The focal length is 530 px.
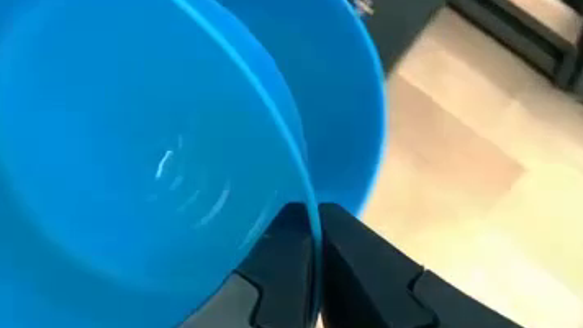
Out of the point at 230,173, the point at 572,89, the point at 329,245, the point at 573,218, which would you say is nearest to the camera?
the point at 329,245

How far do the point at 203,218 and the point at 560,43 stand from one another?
0.265 m

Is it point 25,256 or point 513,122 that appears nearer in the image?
point 25,256

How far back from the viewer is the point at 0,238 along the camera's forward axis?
0.150m

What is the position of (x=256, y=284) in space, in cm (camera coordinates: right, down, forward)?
(-0.5, 1.6, 7.1)

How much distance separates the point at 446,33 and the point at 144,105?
0.253 m

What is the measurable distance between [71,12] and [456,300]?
0.371 feet

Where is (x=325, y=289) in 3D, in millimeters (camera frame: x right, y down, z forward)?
(6, 22, 94)

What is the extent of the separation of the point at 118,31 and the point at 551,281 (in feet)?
1.019

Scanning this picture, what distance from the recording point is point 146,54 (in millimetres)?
135

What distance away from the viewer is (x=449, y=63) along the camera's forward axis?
343 mm

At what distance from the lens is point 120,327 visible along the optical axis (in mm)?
148

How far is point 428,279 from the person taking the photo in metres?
0.073

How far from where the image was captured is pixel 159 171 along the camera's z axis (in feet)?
0.498

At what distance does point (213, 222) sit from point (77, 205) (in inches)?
1.67

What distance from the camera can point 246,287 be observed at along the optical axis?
0.230ft

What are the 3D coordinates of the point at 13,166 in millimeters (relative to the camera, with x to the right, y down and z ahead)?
(-81, 1, 152)

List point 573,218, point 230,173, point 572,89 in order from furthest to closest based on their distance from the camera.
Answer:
point 573,218 → point 572,89 → point 230,173

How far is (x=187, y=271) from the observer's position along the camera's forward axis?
15.4 cm

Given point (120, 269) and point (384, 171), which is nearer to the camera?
point (120, 269)

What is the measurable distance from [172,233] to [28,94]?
56mm

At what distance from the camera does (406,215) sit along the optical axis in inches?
13.70
